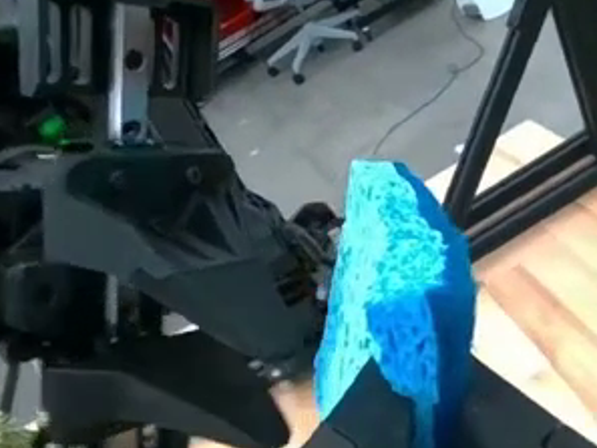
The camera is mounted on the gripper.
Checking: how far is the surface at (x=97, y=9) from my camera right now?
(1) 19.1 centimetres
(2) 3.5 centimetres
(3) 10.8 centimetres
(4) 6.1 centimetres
1

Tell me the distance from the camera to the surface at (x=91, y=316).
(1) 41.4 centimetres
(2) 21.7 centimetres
2

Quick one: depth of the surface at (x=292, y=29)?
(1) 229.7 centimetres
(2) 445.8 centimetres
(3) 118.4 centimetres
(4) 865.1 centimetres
2

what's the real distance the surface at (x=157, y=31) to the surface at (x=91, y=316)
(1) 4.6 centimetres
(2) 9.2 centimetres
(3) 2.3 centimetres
2

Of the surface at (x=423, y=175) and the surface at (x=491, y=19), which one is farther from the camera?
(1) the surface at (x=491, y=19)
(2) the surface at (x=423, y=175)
1

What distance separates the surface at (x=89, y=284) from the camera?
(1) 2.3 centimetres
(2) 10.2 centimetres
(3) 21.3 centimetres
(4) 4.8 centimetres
3

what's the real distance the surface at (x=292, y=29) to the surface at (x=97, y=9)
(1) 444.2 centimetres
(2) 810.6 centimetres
1

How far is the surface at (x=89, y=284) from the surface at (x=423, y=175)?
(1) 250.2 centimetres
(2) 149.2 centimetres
1

